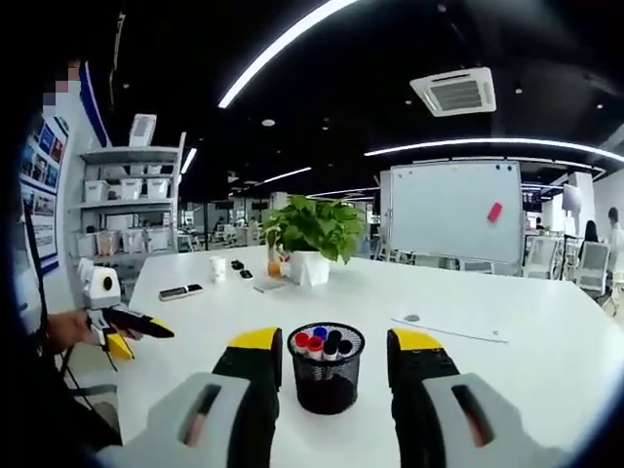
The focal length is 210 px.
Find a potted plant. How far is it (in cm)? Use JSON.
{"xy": [317, 231], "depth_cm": 66.0}
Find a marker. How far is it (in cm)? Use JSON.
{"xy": [315, 345], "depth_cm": 17.5}
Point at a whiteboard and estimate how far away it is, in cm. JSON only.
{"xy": [443, 202], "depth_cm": 110.8}
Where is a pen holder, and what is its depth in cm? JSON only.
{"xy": [326, 382], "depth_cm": 18.2}
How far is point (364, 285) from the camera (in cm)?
74.5
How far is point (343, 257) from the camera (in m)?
0.707
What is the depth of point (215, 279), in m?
0.727
